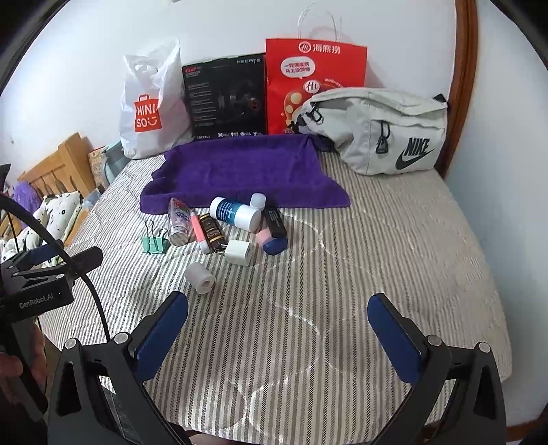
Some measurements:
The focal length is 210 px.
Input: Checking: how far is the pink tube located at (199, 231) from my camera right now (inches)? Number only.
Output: 11.8
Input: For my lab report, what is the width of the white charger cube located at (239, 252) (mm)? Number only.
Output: 35
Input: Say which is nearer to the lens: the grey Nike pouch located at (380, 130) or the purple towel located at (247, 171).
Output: grey Nike pouch
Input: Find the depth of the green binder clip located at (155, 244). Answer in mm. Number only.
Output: 289
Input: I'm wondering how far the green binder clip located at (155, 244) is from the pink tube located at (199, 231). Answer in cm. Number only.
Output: 7.8
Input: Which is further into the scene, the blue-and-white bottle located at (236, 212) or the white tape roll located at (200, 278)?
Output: blue-and-white bottle
